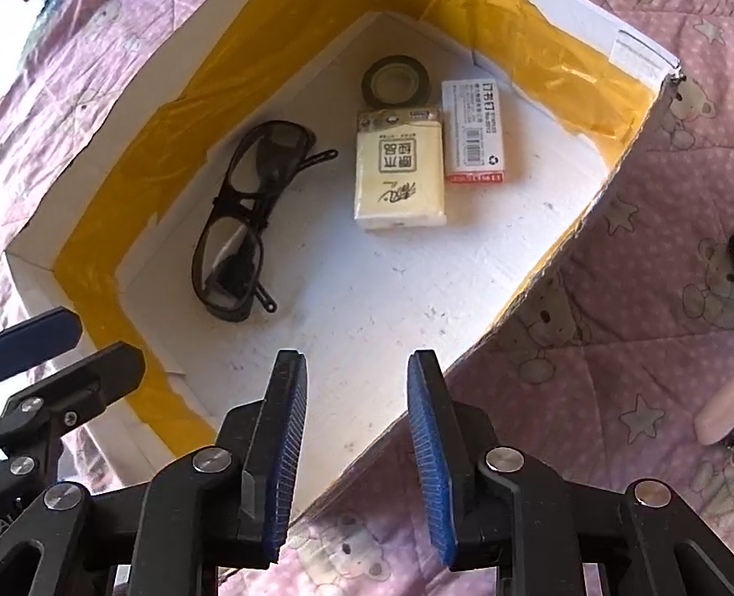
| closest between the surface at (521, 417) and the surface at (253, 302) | the surface at (521, 417) |
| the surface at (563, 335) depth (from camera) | 280mm |
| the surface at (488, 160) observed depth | 291mm |
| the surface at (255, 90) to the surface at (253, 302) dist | 146mm |
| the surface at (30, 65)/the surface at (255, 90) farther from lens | the surface at (30, 65) |
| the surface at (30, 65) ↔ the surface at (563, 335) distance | 616mm |
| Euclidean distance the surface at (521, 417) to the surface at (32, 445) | 248mm |
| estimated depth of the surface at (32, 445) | 111mm |
